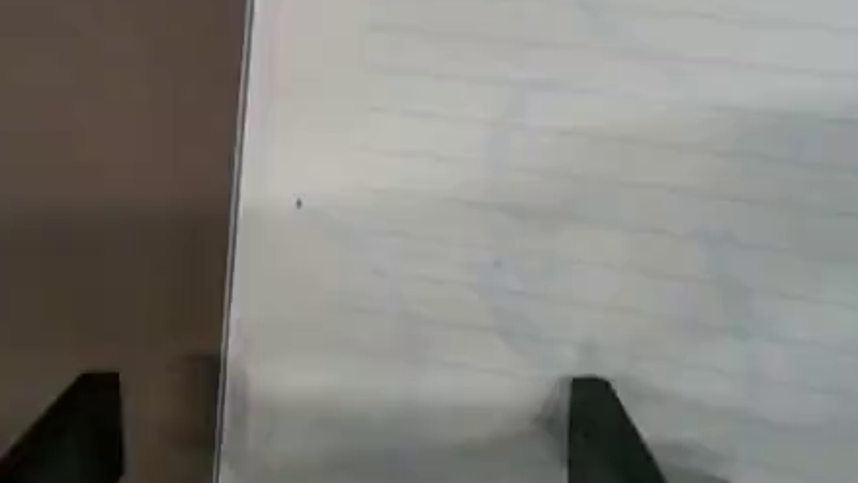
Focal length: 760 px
claw tip to the notebook at (626, 87) distance:
8.2cm
